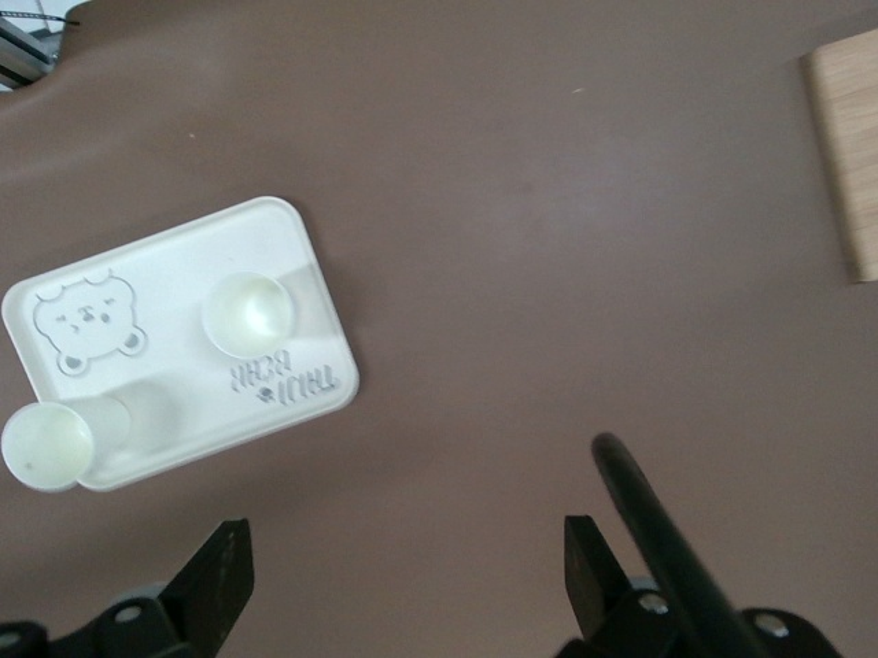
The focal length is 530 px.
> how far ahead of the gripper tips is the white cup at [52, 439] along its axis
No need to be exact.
Around 28 centimetres
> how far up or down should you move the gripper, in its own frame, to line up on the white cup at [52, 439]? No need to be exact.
Down 7 centimetres
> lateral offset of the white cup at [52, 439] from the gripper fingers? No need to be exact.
Left 32 centimetres
